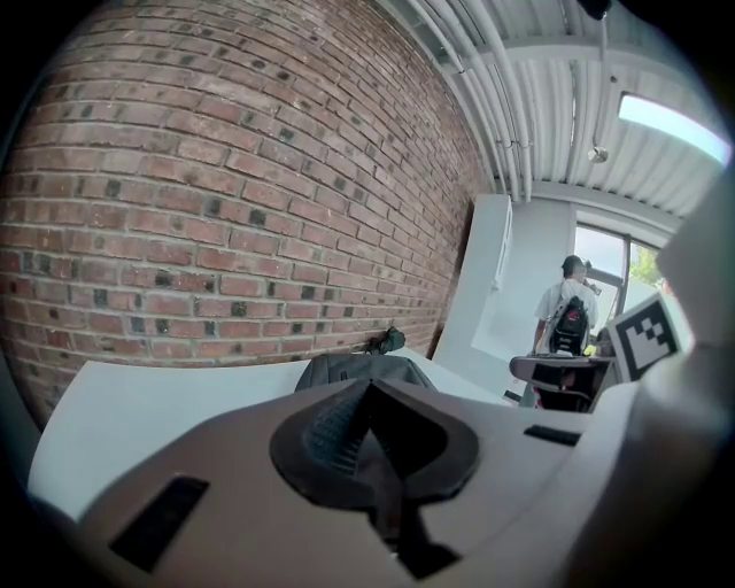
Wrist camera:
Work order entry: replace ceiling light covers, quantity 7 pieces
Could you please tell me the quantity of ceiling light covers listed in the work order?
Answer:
7 pieces
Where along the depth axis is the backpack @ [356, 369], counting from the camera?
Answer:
390 mm
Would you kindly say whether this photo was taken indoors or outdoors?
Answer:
Indoors
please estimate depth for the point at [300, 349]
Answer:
549 mm
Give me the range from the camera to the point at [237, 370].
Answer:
393 mm
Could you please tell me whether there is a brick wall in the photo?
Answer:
Yes, there is.
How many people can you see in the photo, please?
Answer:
One
